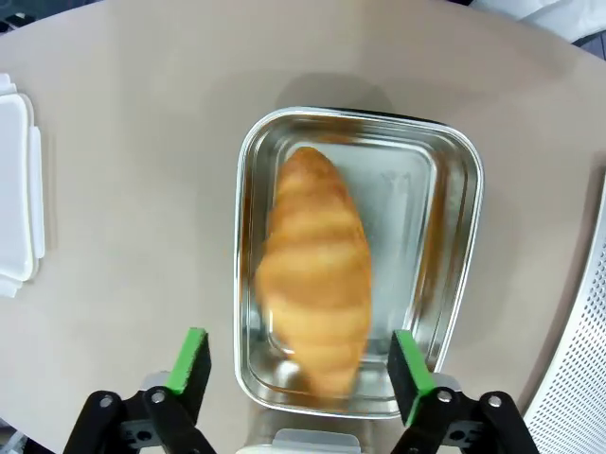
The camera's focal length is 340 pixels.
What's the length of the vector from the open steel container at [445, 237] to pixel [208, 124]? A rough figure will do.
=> It's about 17 centimeters.
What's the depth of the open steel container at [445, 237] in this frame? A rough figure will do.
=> Depth: 20 centimeters.
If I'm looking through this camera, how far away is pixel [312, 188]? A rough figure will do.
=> Its depth is about 17 centimeters.
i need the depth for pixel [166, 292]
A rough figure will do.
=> 26 centimeters, roughly.
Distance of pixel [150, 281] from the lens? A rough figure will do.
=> Somewhere near 26 centimeters.
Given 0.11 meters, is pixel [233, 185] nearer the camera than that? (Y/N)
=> N.
